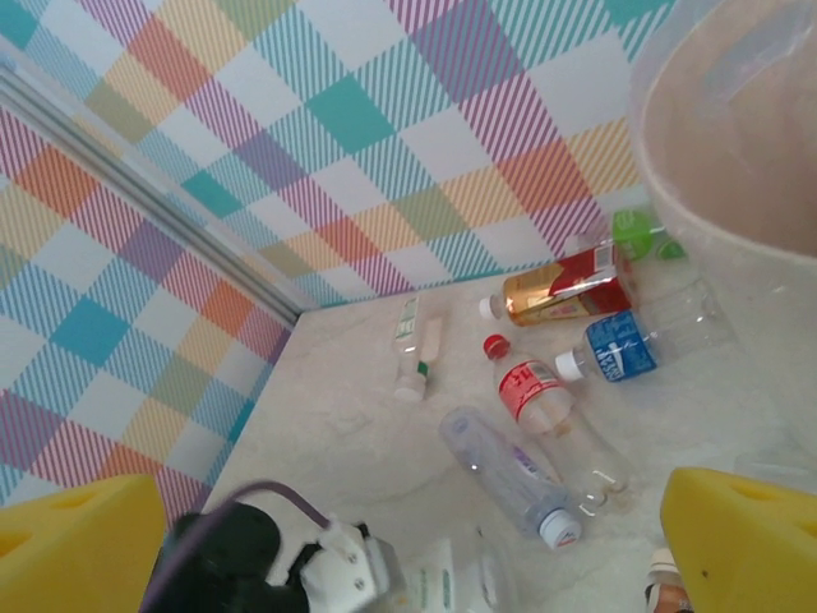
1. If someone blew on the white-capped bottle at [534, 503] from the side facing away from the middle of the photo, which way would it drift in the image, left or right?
left
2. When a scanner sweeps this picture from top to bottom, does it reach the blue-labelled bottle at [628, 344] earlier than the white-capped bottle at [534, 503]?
yes
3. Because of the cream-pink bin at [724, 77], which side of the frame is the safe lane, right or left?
left
